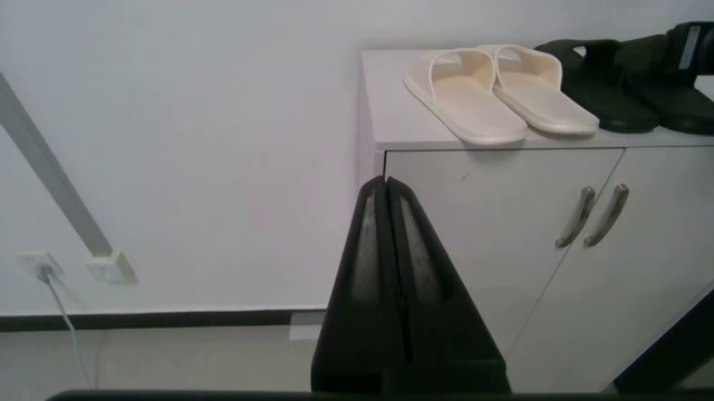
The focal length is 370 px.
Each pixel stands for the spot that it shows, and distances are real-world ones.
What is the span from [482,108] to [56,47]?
53.1cm

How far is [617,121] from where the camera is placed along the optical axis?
32.4 cm

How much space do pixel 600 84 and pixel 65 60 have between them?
65.1 centimetres

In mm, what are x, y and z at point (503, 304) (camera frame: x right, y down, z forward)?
(198, 131, 482)

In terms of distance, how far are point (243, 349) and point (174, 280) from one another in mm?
227

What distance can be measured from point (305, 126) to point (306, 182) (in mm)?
104

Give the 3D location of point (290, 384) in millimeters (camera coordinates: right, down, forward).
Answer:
(-139, 385, 777)

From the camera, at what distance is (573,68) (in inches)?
15.83

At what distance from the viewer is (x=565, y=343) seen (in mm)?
565

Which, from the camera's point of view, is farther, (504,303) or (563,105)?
(504,303)

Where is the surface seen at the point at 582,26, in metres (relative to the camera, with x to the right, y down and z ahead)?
(0.324, -0.257, 0.510)

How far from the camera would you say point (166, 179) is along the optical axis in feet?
1.979

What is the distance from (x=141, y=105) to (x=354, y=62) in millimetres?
312

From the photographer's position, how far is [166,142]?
0.559 metres

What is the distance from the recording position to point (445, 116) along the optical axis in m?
0.324

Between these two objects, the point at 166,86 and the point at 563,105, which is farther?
the point at 166,86

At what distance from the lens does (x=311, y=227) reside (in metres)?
0.689

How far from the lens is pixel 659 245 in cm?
42.3

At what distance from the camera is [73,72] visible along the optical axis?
0.484m

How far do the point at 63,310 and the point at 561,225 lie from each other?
3.166 ft

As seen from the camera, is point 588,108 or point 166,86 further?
point 166,86
